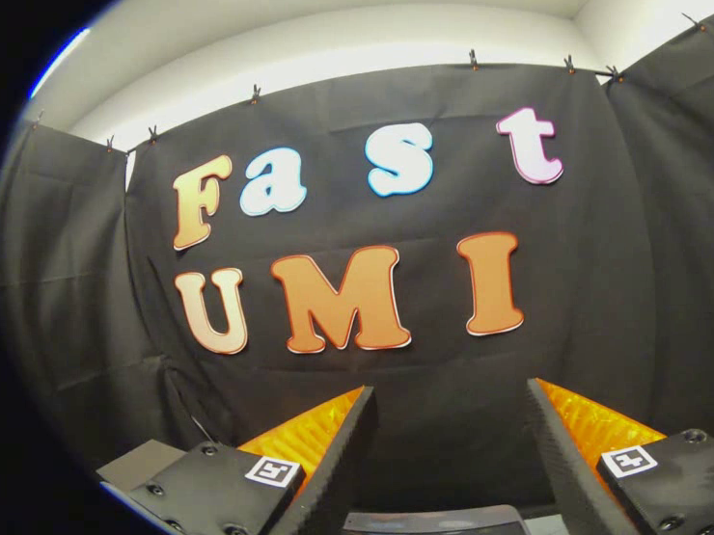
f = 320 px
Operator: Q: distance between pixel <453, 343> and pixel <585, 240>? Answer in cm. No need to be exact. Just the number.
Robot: 54
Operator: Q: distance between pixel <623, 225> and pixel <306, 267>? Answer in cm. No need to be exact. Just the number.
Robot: 101
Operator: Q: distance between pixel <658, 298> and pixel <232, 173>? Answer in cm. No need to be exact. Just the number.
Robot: 155
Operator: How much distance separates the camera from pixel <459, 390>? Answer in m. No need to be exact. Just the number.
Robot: 0.84
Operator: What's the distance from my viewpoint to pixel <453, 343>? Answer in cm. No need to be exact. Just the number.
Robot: 85
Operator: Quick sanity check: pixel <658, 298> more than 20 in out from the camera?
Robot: yep
